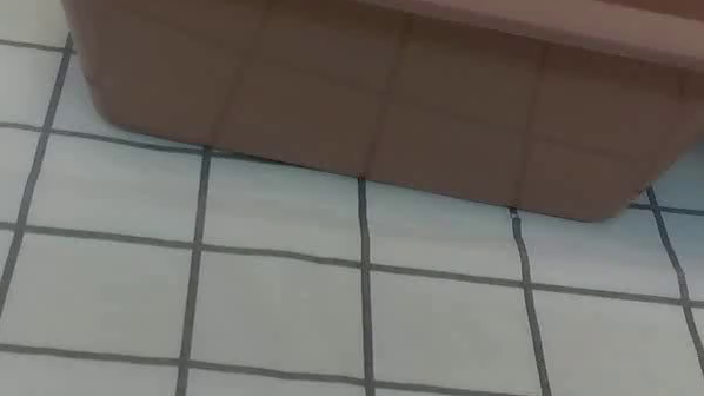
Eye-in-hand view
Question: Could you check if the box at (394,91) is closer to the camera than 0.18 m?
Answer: no

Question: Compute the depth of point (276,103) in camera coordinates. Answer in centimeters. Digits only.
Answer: 29.3

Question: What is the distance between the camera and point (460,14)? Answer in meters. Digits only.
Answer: 0.245

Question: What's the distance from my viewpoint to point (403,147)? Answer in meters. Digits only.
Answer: 0.305

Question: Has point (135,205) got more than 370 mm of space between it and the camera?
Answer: no

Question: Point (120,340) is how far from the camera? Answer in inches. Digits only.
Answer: 10.4

